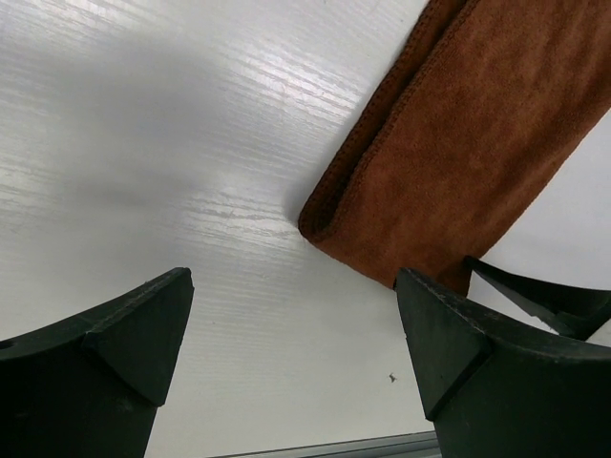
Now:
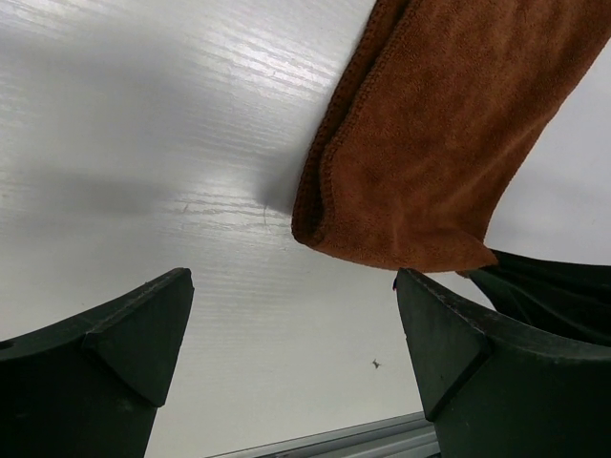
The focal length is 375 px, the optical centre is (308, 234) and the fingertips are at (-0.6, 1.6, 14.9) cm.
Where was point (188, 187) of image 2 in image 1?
[202, 188]
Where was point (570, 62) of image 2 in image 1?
[593, 99]
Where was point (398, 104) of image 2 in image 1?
[429, 119]
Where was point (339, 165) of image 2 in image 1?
[371, 173]
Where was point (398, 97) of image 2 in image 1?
[430, 113]
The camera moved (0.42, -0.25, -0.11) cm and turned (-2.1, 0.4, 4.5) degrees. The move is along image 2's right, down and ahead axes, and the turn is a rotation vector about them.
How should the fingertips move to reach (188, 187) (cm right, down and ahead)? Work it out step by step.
Same point in image 1: (202, 188)
Lens distortion: small
With the camera's turn undone = (202, 188) rotated by (2.1, -0.4, -4.5) degrees = (195, 183)
Shift in x = 195 − 188 = 7 px, too small to triangulate
Estimated depth ≈ 18.2 cm
Right of the camera = (x − centre x) × depth / focal length = (188 − 308) × 18.2 / 375 = -5.8 cm
Down from the camera = (y − centre y) × depth / focal length = (187 − 234) × 18.2 / 375 = -2.3 cm
Offset = (right, down, depth) − fingertips = (-5.8, -2.3, 18.2) − (-0.6, 1.6, 14.9) = (-5.2, -3.9, 3.3) cm
Would closing now pinch that exact spot? no
